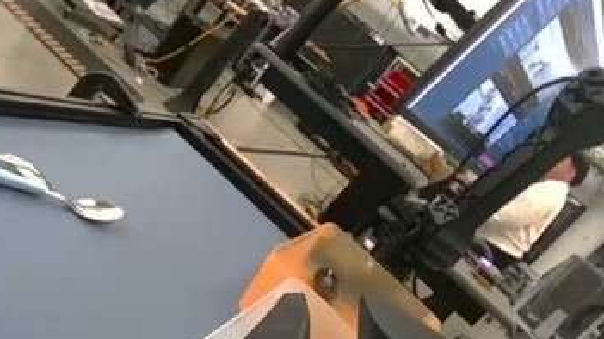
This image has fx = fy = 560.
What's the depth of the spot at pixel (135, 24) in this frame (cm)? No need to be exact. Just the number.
370
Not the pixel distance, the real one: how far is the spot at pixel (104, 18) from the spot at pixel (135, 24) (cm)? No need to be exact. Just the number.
22
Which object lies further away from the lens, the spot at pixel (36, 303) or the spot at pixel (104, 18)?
spot at pixel (104, 18)
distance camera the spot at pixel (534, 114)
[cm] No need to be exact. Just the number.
125
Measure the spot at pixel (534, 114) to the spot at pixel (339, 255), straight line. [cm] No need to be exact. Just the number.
78
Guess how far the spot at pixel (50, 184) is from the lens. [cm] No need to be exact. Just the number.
46
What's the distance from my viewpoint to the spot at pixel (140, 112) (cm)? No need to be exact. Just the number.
71
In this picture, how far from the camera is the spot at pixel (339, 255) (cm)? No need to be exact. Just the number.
65
